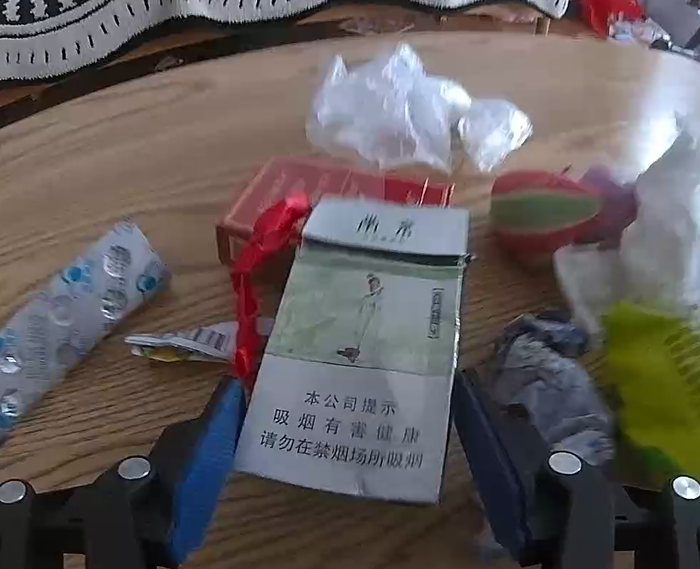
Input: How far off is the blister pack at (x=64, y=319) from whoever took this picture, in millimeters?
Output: 145 mm
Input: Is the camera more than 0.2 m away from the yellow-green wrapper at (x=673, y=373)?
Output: No
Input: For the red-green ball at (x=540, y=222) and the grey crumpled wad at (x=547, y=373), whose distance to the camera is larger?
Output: The red-green ball
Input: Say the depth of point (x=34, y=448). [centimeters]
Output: 13.4 cm
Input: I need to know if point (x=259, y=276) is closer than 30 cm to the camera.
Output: Yes
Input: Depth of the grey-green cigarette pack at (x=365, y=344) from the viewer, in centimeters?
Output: 12.3 cm
